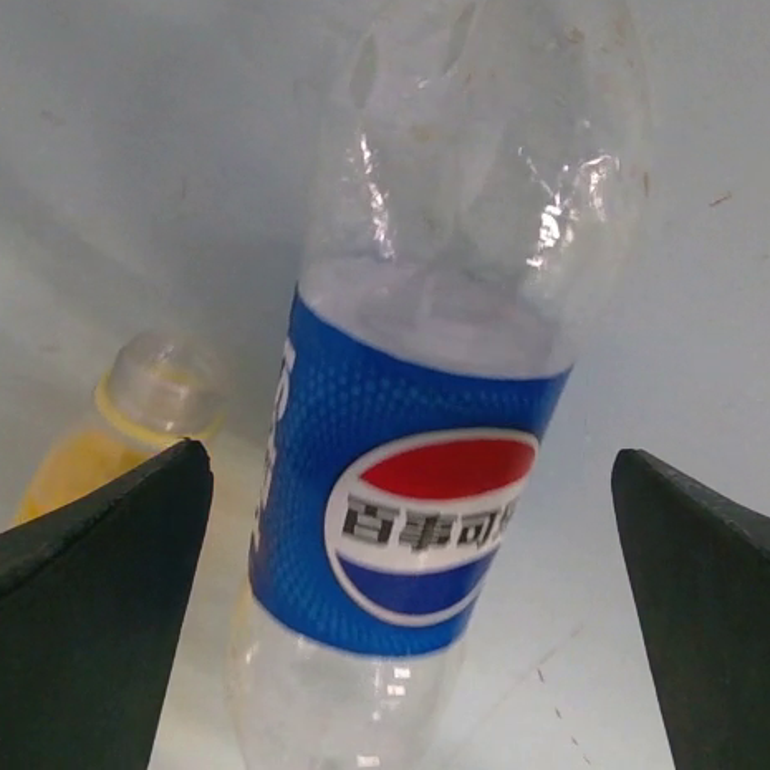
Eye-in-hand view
Sliding the camera sideways to get the yellow-orange bottle at <156, 401> out of the shot quickest, which way should it move, left or right? Answer: Right
Which way, right or left, would I slide the gripper in a photo edit to move it away from the yellow-orange bottle at <156, 401>? Answer: Right
If you read the image row by row starting at the top edge, which of the yellow-orange bottle at <156, 401> or the Pepsi bottle at <482, 144> comes up first? Answer: The Pepsi bottle
